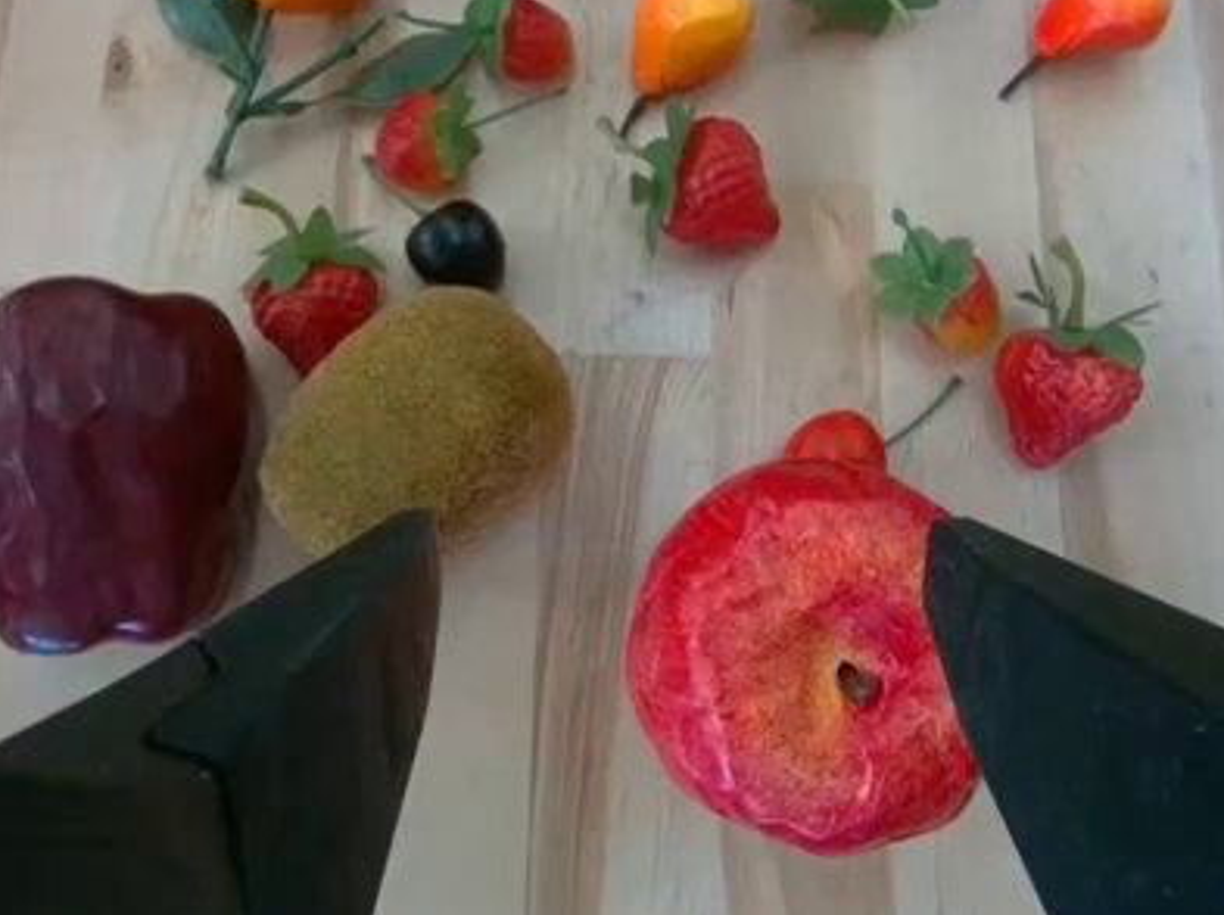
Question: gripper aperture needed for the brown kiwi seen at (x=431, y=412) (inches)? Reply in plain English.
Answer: Something like 2.6 in.

